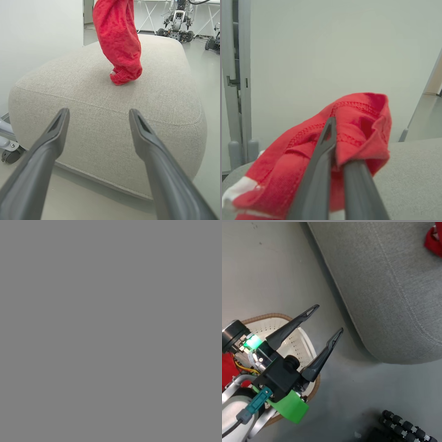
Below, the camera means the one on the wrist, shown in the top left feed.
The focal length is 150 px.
Out of the spot at pixel (156, 172) and the spot at pixel (26, 46), the one further from the camera is the spot at pixel (26, 46).
The camera is separated from the grey seat located at (88, 92) by 36.9 cm.
The spot at pixel (15, 41) appears at a camera distance of 65.0 cm.
Relative to the camera, the spot at pixel (188, 13) is deeper than the spot at pixel (56, 73) by 200.6 cm.
